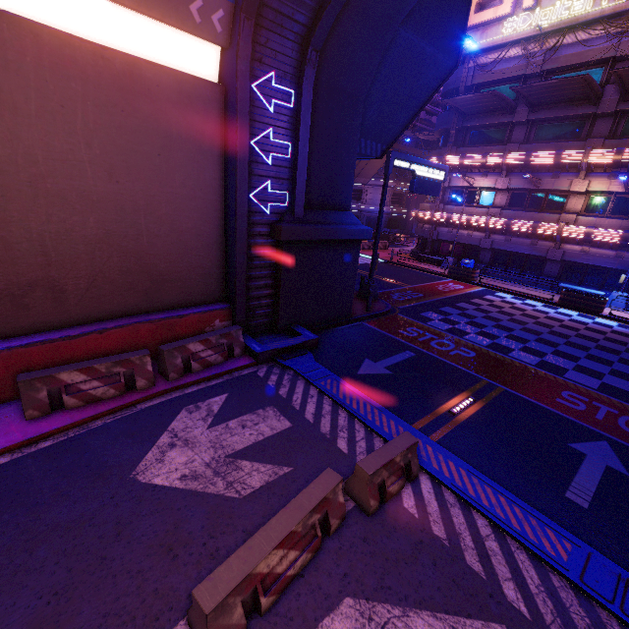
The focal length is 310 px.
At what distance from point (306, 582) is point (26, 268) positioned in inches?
330

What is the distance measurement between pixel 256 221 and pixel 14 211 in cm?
568

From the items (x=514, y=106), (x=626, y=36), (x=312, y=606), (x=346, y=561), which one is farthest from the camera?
(x=514, y=106)

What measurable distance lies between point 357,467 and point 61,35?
10.2 m

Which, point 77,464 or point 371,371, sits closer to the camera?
point 77,464

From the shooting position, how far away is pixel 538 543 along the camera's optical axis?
5.16m

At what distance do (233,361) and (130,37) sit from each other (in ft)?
27.7

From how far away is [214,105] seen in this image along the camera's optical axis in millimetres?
8719

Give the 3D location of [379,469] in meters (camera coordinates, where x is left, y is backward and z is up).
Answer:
(-1.13, -5.42, -2.67)

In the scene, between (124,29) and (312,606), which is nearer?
(312,606)

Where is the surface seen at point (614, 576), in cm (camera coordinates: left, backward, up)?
(-456, -478, -398)

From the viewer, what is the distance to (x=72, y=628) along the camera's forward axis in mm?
3732

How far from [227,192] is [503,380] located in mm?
10652

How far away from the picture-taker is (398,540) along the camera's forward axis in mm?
5082

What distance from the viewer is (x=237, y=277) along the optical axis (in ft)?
32.9

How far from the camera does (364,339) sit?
40.8ft

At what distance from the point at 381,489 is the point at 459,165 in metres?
29.0

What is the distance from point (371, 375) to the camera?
32.3ft

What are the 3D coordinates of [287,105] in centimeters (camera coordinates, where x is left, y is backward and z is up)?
(82, -950, 631)

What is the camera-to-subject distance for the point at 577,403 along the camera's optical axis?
9445 mm

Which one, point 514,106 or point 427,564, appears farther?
point 514,106

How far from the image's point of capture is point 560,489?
633cm

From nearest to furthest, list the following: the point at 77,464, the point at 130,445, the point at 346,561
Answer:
the point at 346,561, the point at 77,464, the point at 130,445
